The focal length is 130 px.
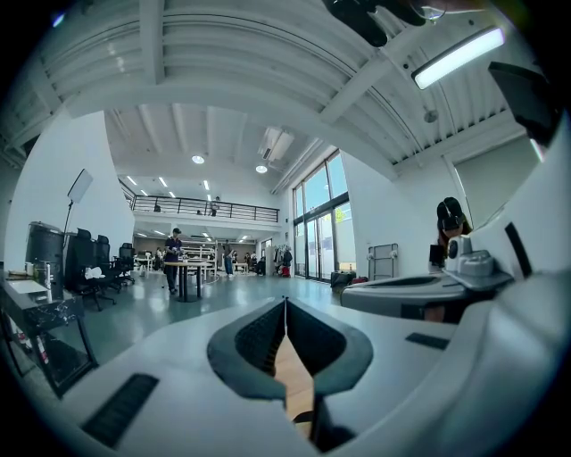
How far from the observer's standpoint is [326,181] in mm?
4672

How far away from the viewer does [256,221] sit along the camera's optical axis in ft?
21.095

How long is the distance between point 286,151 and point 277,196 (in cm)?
244.0

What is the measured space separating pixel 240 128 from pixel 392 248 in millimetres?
6032

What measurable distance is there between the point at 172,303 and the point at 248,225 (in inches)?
183.32

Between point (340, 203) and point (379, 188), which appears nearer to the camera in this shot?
point (379, 188)

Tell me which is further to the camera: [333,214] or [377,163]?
[333,214]

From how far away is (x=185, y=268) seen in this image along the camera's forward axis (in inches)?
88.56

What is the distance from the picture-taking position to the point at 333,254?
4.233m

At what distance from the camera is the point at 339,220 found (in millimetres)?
4133

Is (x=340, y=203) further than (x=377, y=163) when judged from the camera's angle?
Yes

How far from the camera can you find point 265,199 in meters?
6.845

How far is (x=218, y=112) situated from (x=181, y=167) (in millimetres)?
3115

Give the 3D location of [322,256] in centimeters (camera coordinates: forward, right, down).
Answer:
(468.1, 137.5, 91.0)

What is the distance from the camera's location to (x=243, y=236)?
6866 mm

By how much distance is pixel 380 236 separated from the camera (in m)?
2.551

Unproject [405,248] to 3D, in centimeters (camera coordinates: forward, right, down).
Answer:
(203.4, 229.9, 32.8)
